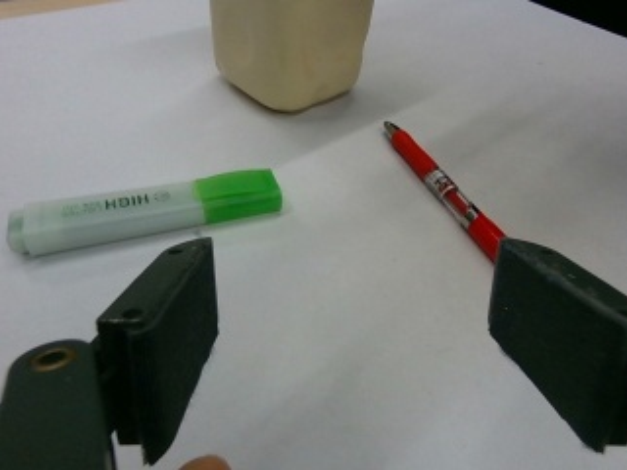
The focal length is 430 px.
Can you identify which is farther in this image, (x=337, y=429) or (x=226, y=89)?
(x=226, y=89)

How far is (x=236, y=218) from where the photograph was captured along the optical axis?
0.21 m

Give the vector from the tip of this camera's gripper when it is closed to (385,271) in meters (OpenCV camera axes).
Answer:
(0.023, 0.010, 0.089)

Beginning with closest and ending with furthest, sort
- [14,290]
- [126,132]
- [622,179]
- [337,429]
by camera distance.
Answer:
[337,429] → [14,290] → [126,132] → [622,179]

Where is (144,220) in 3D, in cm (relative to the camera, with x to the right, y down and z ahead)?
(-7.8, -0.7, 19.6)

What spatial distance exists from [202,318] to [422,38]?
401 millimetres

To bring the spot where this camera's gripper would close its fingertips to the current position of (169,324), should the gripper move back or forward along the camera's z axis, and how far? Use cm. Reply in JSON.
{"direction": "back", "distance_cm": 4.1}

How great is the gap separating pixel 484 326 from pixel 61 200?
199 millimetres

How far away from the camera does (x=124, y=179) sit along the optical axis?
0.750 ft

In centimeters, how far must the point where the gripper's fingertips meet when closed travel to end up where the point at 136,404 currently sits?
6.3

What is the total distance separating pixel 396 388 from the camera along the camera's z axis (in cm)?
16.3

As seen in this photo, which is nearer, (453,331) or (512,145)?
(453,331)

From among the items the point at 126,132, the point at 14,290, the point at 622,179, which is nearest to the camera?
the point at 14,290

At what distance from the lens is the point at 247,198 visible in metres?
0.21

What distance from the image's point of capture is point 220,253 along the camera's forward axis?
0.20 metres

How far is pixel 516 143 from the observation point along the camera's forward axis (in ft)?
0.96

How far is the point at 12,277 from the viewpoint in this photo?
180mm

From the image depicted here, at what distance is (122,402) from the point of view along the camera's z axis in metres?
0.07

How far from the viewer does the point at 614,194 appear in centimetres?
26.4

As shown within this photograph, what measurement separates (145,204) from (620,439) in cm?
18.8

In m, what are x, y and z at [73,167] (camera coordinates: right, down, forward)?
(-0.130, -0.037, 0.231)

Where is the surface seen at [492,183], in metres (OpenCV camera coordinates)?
(0.110, -0.032, 0.260)

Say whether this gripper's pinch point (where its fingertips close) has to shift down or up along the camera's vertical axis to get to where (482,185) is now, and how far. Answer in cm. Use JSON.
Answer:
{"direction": "up", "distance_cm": 3.8}

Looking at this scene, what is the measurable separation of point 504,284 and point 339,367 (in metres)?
0.09

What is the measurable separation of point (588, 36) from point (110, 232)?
0.52 m

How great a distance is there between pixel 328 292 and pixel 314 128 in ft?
0.43

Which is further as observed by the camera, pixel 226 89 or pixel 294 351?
pixel 226 89
